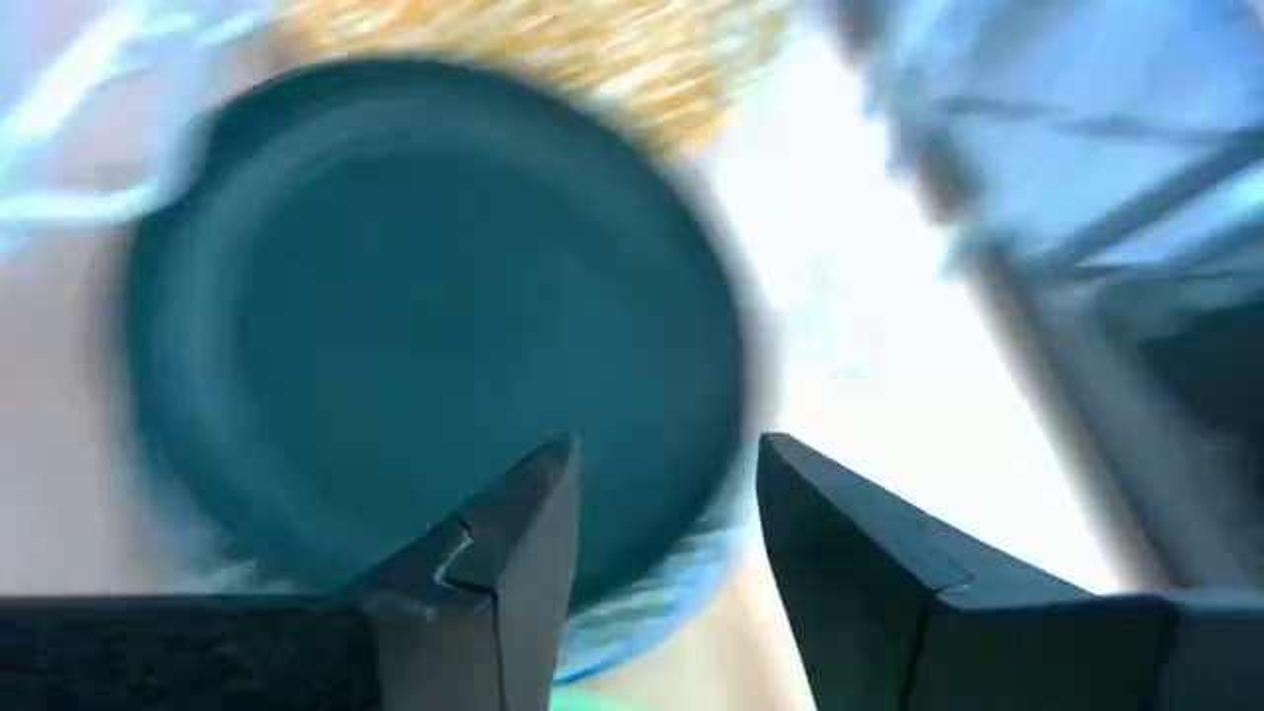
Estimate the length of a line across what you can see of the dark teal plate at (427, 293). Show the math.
Physical size: about 19.2 cm
Opposite edges: (125, 305), (743, 353)
Apparent size = sqrt((743 - 125)^2 + (353 - 305)^2) = 620 px
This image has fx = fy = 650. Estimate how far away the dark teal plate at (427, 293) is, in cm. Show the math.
Distance = focal length * physical size / apparent size = 650 * 19.2 / 620 = 20.1 cm
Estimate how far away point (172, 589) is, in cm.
16.8
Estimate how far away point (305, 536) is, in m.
0.169
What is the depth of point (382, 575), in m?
0.061
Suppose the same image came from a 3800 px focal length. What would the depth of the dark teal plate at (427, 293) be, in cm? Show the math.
Distance = focal length * physical size / apparent size = 3800 * 19.2 / 620 = 117.7 cm
